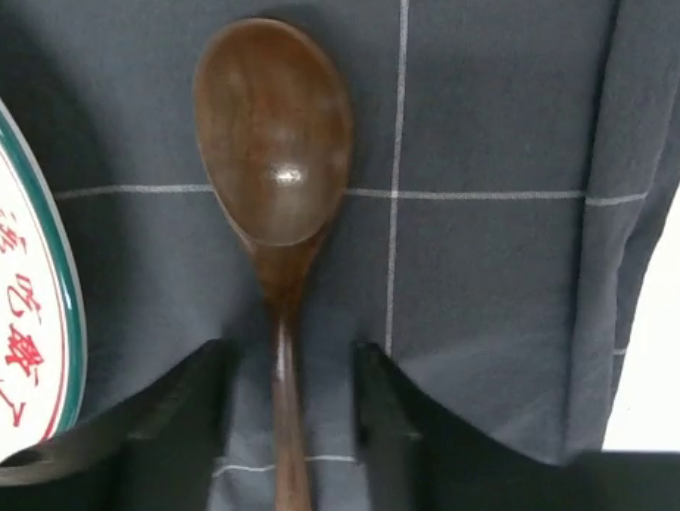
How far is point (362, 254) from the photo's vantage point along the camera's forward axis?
5.45 inches

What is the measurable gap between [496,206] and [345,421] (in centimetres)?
7.4

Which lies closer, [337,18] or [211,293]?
[337,18]

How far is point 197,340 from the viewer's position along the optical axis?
5.93 inches

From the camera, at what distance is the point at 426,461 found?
7.4 centimetres

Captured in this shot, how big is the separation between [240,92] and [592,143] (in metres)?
0.074

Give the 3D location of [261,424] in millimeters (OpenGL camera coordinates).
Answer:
(-23, -48, -163)

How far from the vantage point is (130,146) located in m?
0.128

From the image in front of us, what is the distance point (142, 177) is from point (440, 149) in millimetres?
67

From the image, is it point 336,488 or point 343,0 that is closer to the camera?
point 343,0

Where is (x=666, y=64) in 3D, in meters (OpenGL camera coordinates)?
(0.064, 0.037, -0.117)

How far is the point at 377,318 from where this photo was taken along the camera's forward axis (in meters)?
0.147

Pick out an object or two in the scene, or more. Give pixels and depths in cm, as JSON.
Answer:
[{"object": "brown spoon", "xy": [278, 212], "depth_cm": 12.2}]

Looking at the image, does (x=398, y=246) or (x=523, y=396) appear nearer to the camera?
(x=398, y=246)

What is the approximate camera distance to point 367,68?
0.392ft

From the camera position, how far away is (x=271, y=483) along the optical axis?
0.567 feet

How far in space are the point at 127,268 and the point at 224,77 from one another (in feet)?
0.189

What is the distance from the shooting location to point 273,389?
156mm
